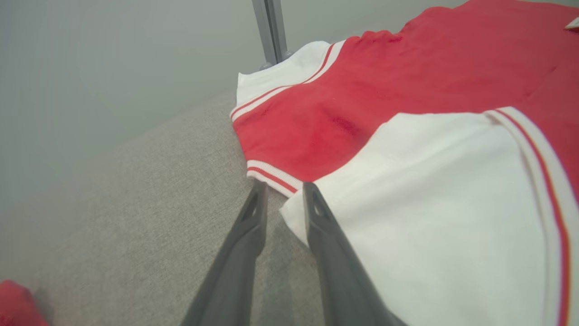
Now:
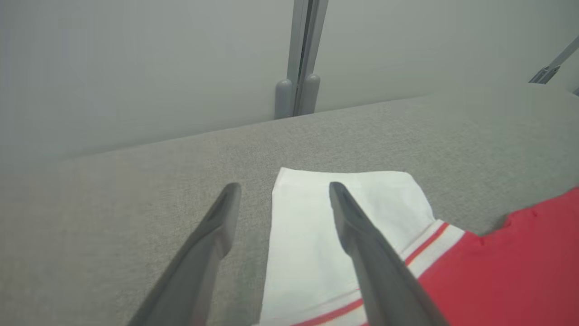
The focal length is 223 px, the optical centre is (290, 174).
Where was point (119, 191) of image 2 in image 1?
[205, 123]
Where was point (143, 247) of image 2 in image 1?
[236, 137]
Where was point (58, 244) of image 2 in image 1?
[178, 154]
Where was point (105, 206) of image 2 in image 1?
[200, 131]
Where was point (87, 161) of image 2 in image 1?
[175, 121]
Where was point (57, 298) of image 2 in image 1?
[190, 173]
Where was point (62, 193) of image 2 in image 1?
[167, 136]
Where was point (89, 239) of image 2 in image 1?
[198, 145]
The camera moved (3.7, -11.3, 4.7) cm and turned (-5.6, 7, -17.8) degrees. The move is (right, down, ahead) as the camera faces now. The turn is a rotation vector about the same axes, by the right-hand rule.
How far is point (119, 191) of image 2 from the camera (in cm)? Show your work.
Same point in image 1: (205, 123)
Lens distortion: small
With the camera's turn undone = (205, 123) rotated by (5.6, -7, 17.8) degrees = (194, 66)
Disparity in y = 66 - 191 = -125 px
Pixels from centre = 66 - 174 = -108 px
Depth = (focal length * move down - pixels from centre * move ahead) / disparity = (223 * (-11.3) - (-108) * 4.7) / (-125) = (-2519.9 - (-507.6)) / (-125) = -2012.3 / (-125) = 16.1 cm
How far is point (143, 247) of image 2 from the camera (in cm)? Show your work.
Same point in image 1: (236, 137)
Lens distortion: small
With the camera's turn undone = (236, 137) rotated by (5.6, -7, 17.8) degrees = (223, 93)
Disparity in y = 93 - 247 = -154 px
Pixels from centre = 93 - 174 = -81 px
Depth = (focal length * move down - pixels from centre * move ahead) / disparity = (223 * (-11.3) - (-81) * 4.7) / (-154) = (-2519.9 - (-380.7)) / (-154) = -2139.2 / (-154) = 13.9 cm
